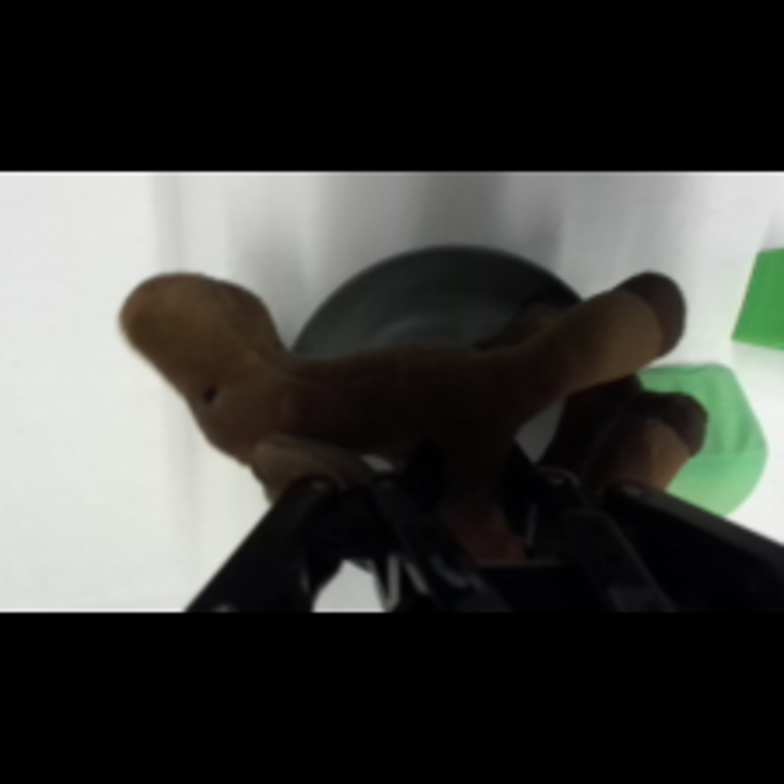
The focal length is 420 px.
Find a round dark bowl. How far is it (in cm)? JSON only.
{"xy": [435, 295], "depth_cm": 22.8}
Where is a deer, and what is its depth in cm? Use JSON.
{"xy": [393, 390], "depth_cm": 13.2}
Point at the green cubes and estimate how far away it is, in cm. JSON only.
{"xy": [733, 432], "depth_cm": 23.7}
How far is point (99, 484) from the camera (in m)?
0.272
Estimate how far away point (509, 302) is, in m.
0.222
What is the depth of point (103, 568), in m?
0.280
